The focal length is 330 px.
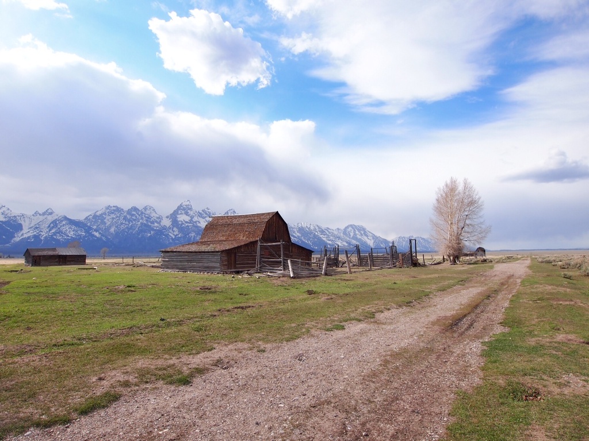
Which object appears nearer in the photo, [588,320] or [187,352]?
[187,352]

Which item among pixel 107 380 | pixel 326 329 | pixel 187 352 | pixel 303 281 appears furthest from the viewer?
pixel 303 281

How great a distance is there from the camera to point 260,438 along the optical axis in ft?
18.5

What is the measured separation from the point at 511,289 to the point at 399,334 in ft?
61.9

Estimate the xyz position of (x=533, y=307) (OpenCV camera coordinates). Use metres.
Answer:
(12.97, 4.73, 17.94)

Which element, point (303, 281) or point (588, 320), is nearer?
point (588, 320)

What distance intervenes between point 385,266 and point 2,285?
158 feet

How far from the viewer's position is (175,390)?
297 inches

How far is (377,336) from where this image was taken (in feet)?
41.0

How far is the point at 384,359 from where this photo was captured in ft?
32.1

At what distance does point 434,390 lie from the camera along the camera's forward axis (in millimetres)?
7793

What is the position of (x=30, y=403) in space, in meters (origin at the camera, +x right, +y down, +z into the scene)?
(-5.29, 3.67, 6.63)

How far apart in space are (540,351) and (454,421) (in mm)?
6519

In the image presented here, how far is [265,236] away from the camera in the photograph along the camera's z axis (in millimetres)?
49156

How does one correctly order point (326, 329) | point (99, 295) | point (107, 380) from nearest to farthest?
point (107, 380), point (326, 329), point (99, 295)

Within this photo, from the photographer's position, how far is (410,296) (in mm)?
21797

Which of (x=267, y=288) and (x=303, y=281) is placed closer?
(x=267, y=288)

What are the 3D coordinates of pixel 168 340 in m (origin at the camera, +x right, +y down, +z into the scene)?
(-4.31, 4.09, 11.28)

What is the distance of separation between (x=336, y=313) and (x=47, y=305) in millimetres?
14360

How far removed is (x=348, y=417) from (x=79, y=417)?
16.7 feet

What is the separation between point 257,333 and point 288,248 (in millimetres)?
35497

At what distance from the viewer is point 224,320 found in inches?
572

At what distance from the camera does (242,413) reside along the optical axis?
21.3 ft
